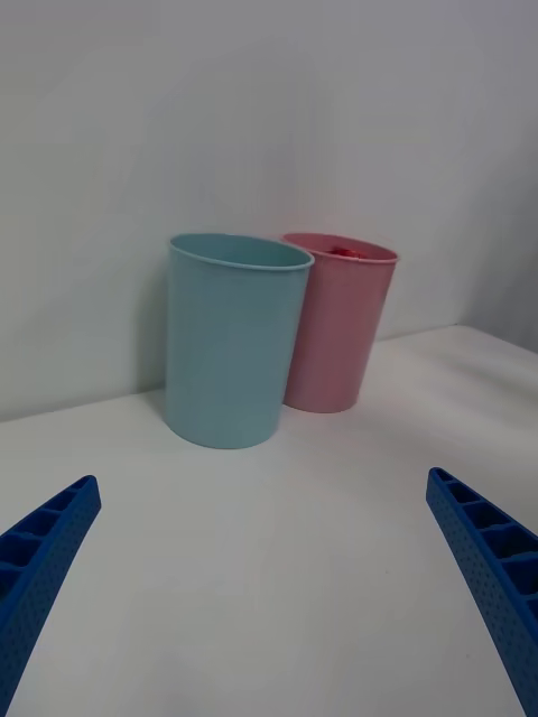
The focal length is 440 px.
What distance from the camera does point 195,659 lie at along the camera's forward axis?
283 millimetres

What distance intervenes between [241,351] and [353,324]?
6.87 inches

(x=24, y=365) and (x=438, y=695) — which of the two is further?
(x=24, y=365)

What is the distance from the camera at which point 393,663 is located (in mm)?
295

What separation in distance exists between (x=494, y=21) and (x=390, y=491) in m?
0.807

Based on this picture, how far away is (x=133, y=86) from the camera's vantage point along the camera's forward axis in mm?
460

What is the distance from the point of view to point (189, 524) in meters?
0.390

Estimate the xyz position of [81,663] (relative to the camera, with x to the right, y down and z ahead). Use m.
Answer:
(-0.116, 0.189, 0.273)

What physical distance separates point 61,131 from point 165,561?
1.382ft

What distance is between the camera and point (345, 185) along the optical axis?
67.7 centimetres

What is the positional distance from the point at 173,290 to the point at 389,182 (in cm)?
46.5

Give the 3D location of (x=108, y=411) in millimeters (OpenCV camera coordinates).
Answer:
(-197, 63, 545)

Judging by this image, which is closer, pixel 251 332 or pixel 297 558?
pixel 297 558

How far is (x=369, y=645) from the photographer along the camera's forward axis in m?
0.304

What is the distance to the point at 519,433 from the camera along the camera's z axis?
0.617 meters

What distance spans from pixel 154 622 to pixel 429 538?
0.252 metres

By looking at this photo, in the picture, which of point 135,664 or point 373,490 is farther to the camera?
point 373,490

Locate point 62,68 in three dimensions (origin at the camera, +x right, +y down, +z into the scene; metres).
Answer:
(-0.199, -0.283, 0.422)

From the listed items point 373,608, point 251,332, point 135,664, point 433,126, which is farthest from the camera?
point 433,126

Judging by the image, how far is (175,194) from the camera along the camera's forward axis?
529 millimetres

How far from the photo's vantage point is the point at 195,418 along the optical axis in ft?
1.631

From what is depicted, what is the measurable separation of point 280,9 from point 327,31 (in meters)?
0.079

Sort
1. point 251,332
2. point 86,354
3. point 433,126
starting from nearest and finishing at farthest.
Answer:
point 251,332, point 86,354, point 433,126
